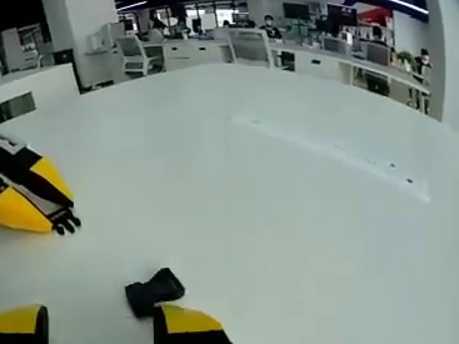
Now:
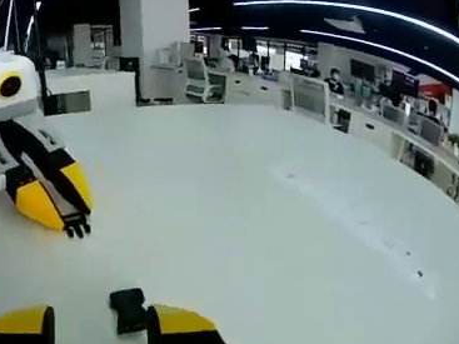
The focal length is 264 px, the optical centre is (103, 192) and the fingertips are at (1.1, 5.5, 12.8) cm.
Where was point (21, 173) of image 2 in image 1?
out of view
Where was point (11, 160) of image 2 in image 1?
out of view
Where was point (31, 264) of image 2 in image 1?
[27, 274]
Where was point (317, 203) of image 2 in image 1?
[291, 141]
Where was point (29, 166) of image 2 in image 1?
out of view
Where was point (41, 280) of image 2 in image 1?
[41, 286]
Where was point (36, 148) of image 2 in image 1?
out of view
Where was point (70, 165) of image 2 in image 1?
[39, 162]
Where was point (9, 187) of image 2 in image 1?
out of view
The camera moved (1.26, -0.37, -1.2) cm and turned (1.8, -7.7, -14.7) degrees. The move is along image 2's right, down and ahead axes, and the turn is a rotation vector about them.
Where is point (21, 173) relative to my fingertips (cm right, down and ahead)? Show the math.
Same point in image 1: out of view, so can't triangulate
Depth: about 23.0 cm
Right of the camera: about -7.4 cm
Down from the camera: about -1.7 cm
Offset = (right, down, depth) - fingertips = (-7.4, -1.7, 23.0) - (1.1, 5.5, 12.8) = (-8.5, -7.2, 10.2) cm
Is that point where the fingertips would close? no
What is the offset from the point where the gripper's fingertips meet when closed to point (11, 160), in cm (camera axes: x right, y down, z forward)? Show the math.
Same point in image 1: out of view, so can't triangulate
Depth: about 24.0 cm
Right of the camera: about -8.8 cm
Down from the camera: about -3.0 cm
Offset = (right, down, depth) - fingertips = (-8.8, -3.0, 24.0) - (1.1, 5.5, 12.8) = (-9.9, -8.5, 11.2) cm
Is that point where the fingertips would close? no
